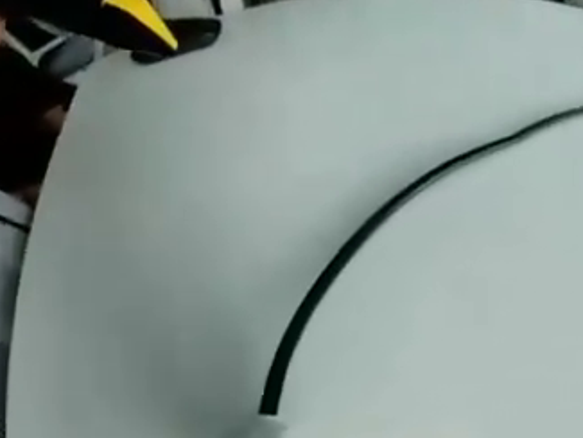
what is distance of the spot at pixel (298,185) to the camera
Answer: 0.203 m
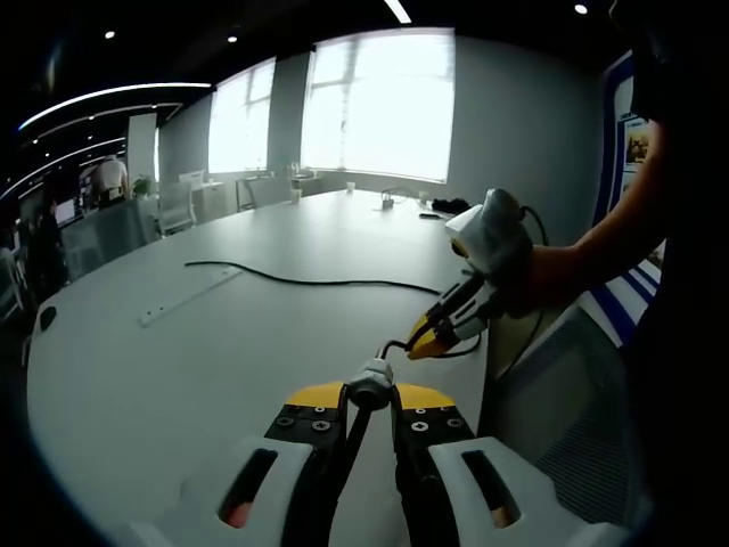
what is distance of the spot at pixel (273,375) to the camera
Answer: 0.297 m
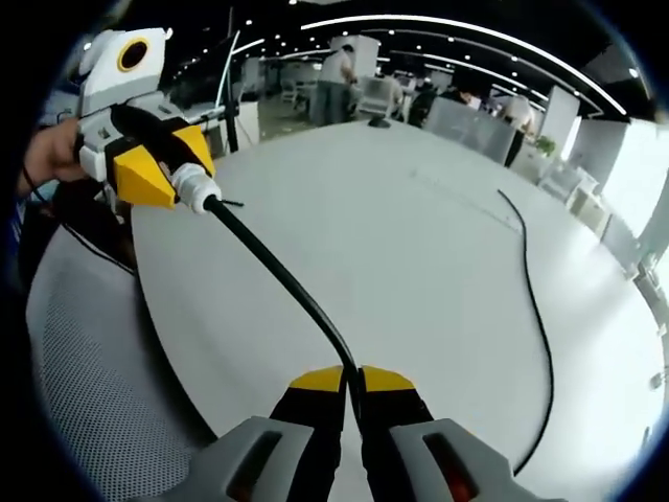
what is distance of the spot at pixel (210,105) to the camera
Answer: 0.416 m
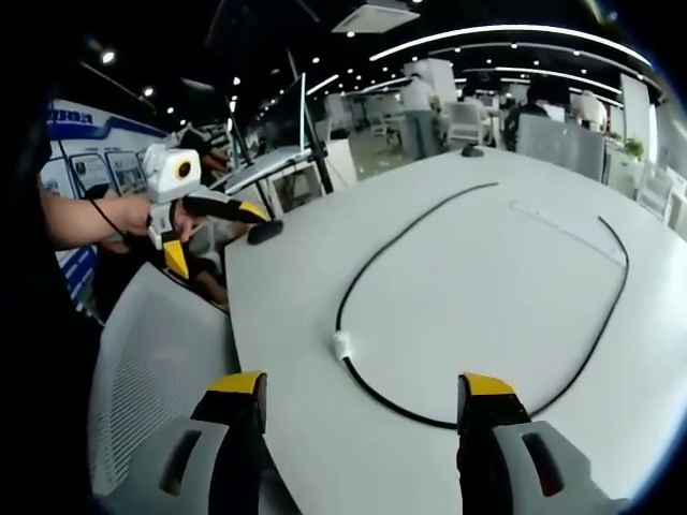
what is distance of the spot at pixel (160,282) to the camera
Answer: 0.261 m
